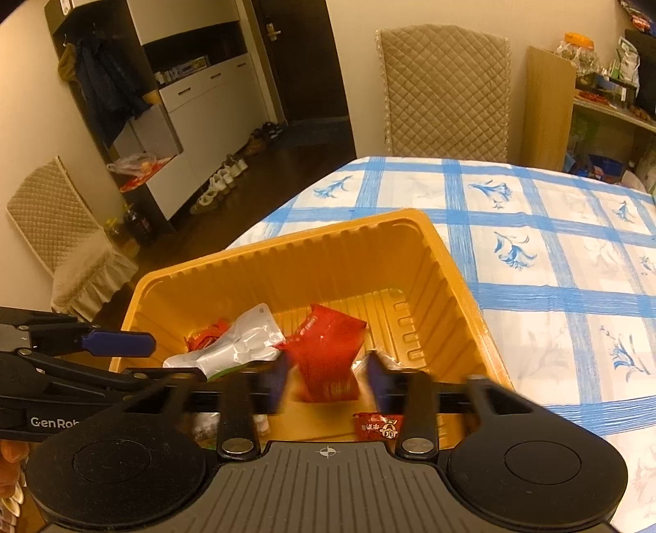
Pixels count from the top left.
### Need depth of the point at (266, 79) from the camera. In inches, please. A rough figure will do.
It's roughly 95 in from the lens.

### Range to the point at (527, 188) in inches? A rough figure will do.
Approximately 13 in.

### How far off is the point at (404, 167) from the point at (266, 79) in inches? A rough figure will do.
About 108 in, straight-line.

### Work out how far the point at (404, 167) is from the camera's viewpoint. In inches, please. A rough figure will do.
Its depth is about 17 in.

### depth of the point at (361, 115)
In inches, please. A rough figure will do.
45 in, roughly.

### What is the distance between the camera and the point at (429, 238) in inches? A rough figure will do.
About 9 in from the camera.

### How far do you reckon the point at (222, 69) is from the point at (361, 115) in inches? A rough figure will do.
The distance is about 64 in.

